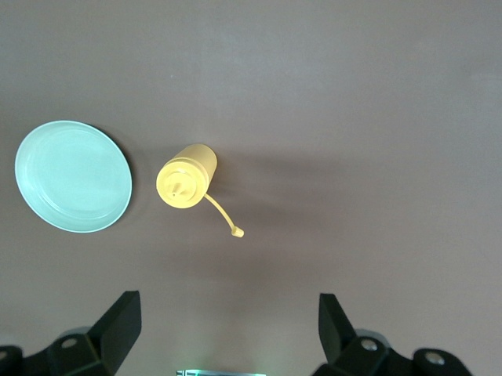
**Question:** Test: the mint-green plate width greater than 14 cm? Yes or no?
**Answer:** Yes

